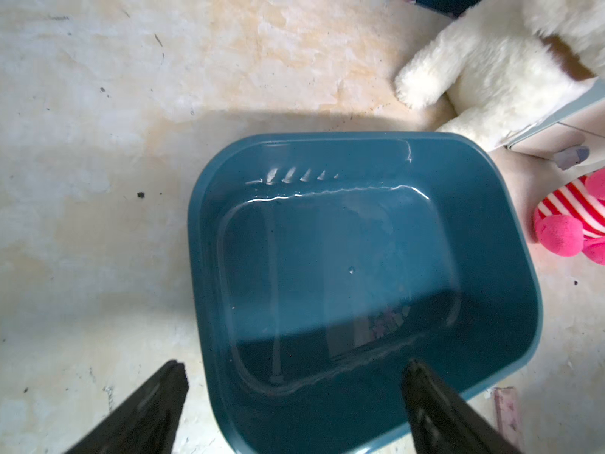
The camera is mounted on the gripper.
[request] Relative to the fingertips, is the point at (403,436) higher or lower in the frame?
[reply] The point at (403,436) is lower in the frame.
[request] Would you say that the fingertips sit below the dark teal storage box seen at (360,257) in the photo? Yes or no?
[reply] Yes.
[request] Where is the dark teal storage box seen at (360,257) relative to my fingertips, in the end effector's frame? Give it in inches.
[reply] It's 2.1 inches to the right, 1.3 inches down and 4.9 inches forward in the gripper's frame.
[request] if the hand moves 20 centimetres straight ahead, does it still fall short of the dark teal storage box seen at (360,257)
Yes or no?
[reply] no
